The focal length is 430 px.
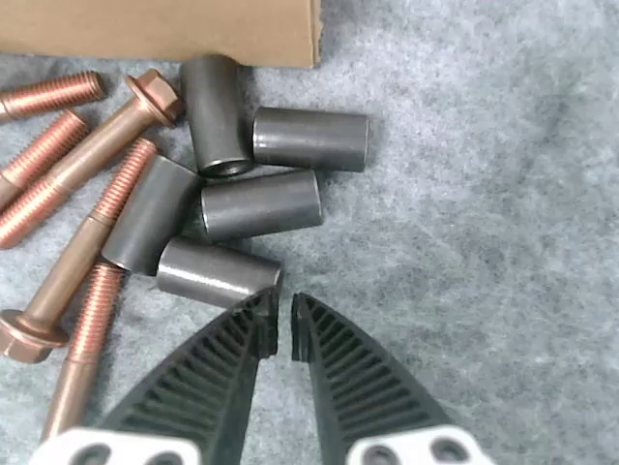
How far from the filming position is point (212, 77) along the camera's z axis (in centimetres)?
13.2

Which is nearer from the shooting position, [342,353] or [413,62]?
[342,353]

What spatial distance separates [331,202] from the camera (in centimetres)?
14.2

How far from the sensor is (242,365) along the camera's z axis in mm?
97

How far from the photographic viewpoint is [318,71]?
14.8 centimetres

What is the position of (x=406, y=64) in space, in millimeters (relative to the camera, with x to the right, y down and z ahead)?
(29, -57, 147)

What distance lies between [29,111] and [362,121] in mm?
108

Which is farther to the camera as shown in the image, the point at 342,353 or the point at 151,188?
the point at 151,188

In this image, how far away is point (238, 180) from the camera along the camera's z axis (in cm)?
13.1

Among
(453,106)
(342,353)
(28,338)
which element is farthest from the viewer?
(453,106)

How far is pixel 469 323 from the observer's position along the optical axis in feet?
0.443

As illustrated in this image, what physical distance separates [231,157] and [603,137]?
118mm

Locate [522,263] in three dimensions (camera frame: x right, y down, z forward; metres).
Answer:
(0.064, 0.010, 0.137)

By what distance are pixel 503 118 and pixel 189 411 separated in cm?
12.6

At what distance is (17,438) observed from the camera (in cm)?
13.5

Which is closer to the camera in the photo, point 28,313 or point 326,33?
point 28,313

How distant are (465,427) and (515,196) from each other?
2.87 inches

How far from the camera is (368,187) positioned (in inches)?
5.60

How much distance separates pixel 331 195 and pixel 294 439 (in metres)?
0.076

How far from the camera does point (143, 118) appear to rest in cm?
13.6

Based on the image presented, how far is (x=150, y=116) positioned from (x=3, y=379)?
9.5cm

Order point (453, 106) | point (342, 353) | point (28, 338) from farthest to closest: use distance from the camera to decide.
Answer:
point (453, 106), point (28, 338), point (342, 353)

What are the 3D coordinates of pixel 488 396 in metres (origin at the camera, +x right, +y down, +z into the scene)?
(0.051, 0.049, 0.132)
